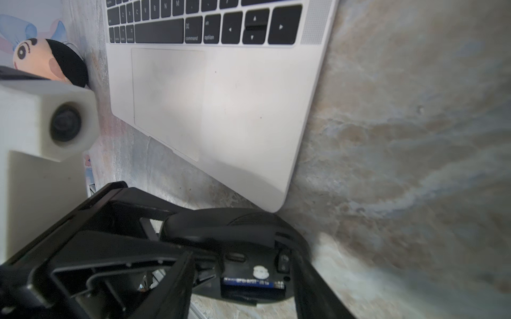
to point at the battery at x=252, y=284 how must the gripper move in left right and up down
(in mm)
5 mm to the right, 30 mm down

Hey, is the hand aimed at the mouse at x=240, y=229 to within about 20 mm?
yes

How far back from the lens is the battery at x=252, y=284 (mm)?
114 mm

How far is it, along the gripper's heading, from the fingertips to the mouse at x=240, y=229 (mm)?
14 mm

